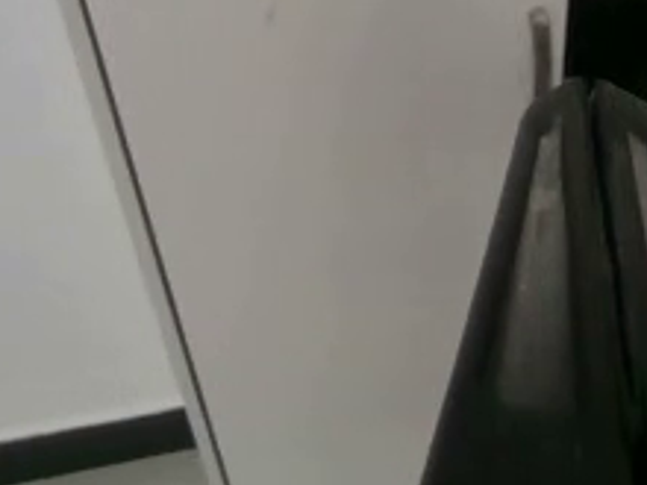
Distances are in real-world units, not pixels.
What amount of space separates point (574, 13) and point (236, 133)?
33.0 cm

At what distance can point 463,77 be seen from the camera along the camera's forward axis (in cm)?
55.2

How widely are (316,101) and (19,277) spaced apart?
0.557 meters

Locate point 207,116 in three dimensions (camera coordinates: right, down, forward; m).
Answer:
(-0.061, -0.069, 0.544)

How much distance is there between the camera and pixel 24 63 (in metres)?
0.851

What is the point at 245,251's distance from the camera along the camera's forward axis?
0.619 metres

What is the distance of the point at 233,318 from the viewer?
2.156 feet

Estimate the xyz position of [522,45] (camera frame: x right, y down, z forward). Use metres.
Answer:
(0.113, -0.113, 0.542)

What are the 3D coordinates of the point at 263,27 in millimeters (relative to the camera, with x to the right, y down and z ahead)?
(-30, -112, 512)

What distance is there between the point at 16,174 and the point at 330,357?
380 millimetres

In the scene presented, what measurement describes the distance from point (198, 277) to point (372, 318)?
12.8cm

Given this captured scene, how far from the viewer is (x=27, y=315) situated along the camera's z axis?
1053 mm

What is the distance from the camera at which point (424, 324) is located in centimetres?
70.1

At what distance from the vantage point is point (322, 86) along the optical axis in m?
0.544

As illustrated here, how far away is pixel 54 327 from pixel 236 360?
1.432ft

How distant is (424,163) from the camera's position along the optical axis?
0.594 meters

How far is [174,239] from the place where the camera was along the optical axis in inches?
23.66
